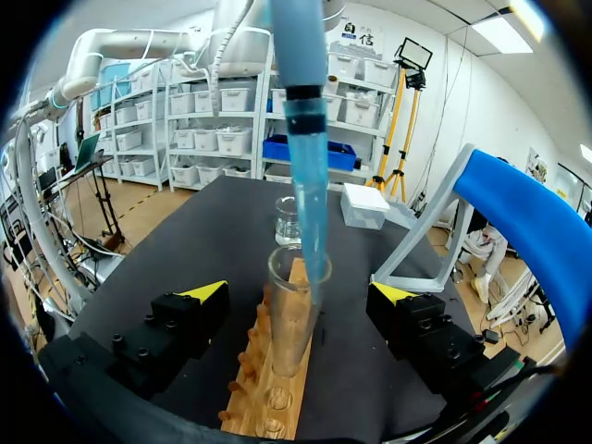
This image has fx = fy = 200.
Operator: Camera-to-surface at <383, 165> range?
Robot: 156 cm
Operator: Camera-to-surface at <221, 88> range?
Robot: 184 cm
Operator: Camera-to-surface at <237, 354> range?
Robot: 19 cm
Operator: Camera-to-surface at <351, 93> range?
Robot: 136 cm
